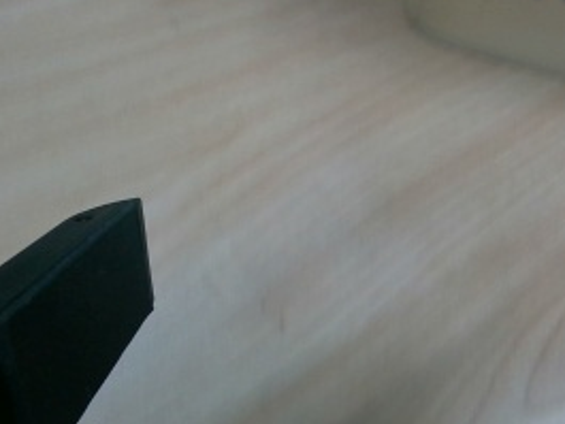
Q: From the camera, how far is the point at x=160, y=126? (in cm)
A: Looks like 18.6 centimeters.
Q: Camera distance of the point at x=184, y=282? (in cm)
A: I'd estimate 15.2 centimeters.
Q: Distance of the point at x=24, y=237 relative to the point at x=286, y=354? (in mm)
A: approx 95 millimeters
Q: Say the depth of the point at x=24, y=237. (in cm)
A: Around 16.1 centimeters.
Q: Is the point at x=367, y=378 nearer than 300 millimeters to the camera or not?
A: Yes.
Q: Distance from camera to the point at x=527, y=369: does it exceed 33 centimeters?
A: No.
